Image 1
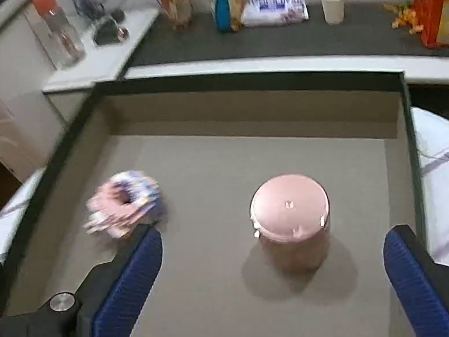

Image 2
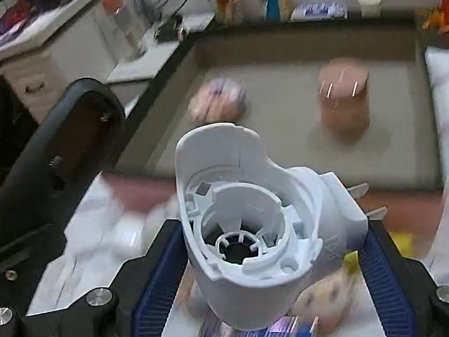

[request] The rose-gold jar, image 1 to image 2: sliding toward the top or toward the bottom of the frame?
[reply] Toward the top
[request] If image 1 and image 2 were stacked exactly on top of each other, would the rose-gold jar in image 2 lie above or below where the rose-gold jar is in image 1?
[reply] Above
